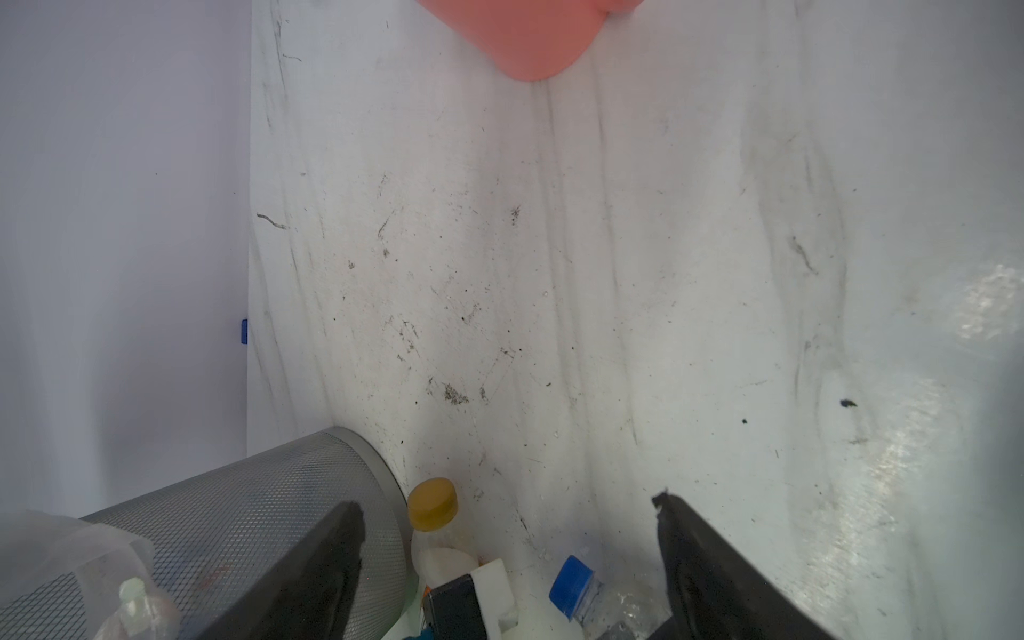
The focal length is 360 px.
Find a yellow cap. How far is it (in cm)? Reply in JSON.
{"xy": [432, 498], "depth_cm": 29.4}
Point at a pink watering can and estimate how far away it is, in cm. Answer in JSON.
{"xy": [535, 36], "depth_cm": 19.8}
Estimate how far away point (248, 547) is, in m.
0.273
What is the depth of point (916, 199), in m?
0.155
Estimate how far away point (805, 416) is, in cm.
18.5
